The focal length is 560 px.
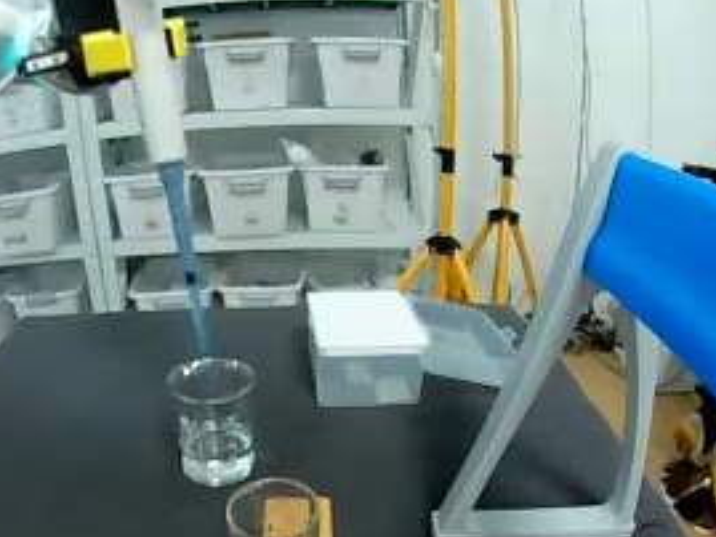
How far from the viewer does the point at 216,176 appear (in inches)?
67.73

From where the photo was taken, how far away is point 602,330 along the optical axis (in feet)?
8.217

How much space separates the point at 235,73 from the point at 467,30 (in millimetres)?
1052

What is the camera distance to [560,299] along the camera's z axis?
0.993 ft

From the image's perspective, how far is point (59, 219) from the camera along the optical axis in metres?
1.749

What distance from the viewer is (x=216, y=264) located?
6.960ft

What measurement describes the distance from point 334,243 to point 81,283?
3.155 feet

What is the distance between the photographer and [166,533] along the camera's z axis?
1.127 feet

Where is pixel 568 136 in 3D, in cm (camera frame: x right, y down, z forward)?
(97.7, -61.6, 239.5)

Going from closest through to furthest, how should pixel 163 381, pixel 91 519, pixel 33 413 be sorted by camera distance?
pixel 91 519, pixel 33 413, pixel 163 381

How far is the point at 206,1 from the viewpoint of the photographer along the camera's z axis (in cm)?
158.7

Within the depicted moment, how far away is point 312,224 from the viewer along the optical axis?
1900 mm

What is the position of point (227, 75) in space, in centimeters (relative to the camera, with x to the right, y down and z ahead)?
(-37.4, -62.1, 168.3)

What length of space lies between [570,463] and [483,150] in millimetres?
2029

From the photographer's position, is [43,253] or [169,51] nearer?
[169,51]

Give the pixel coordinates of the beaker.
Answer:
(211, 421)

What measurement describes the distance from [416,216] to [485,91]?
646mm

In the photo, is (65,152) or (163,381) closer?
(163,381)
